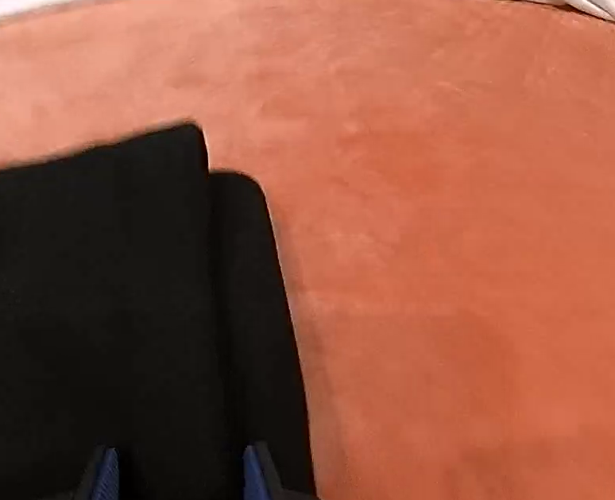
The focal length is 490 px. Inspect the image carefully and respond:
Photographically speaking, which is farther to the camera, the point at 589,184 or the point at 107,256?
the point at 589,184

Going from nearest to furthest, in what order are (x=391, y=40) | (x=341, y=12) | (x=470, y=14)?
(x=391, y=40) → (x=341, y=12) → (x=470, y=14)

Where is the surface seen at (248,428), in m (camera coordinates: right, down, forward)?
(-0.015, 0.048, 0.125)

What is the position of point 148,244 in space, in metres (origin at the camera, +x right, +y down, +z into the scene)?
(-0.053, -0.002, 0.158)

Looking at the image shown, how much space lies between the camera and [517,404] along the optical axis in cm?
18.8

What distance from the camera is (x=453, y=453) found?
0.170 m

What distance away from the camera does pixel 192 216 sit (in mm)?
170

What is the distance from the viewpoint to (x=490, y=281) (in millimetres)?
234

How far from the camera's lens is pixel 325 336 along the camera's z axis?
203 millimetres

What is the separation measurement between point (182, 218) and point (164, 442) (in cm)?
8.2

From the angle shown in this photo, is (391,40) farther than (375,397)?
Yes

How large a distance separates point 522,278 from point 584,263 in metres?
0.054

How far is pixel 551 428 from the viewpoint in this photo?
180mm

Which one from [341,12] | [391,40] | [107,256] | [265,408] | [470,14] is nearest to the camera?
[265,408]

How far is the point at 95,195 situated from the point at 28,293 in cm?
4.9

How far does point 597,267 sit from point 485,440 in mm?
145

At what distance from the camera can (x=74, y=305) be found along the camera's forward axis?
137 millimetres

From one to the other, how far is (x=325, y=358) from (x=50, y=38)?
0.488m

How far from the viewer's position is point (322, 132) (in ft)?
1.037

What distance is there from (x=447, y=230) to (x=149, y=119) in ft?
0.684

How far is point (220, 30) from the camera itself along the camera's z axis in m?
0.453

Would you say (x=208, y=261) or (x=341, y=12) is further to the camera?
(x=341, y=12)

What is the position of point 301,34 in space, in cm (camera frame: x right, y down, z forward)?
(0.5, -21.1, 44.9)
